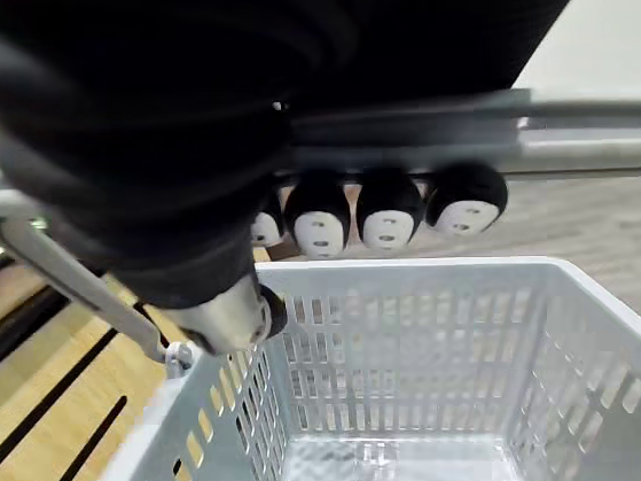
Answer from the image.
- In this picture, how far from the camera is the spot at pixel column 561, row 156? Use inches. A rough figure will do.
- 3 in
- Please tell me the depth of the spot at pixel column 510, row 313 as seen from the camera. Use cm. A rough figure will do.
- 28 cm
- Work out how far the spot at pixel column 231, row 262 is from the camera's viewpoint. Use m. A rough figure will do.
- 0.07 m
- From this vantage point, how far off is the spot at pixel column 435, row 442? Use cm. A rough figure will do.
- 34 cm
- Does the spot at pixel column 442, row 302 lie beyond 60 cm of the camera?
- no
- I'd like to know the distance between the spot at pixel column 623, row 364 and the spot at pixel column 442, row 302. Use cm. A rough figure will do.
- 12 cm
